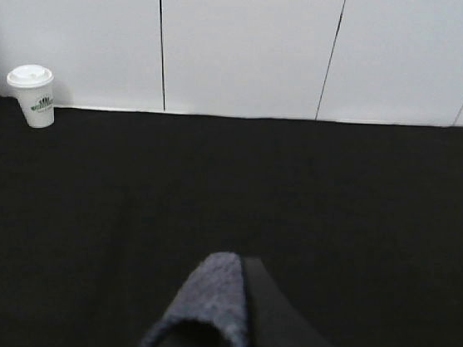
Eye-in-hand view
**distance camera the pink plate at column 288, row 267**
I can't find the pink plate in this picture.

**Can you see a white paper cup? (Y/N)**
Y

